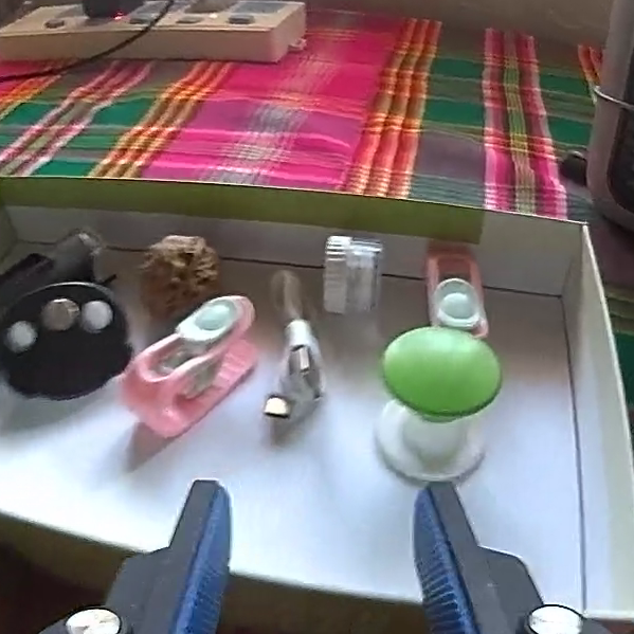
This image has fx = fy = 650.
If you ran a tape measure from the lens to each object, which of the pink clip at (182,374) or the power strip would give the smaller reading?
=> the pink clip
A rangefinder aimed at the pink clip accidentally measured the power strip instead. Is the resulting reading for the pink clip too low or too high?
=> too high
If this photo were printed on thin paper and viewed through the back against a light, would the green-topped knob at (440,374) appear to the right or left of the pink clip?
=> left
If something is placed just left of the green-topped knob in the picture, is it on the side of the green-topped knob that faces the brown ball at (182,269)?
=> yes
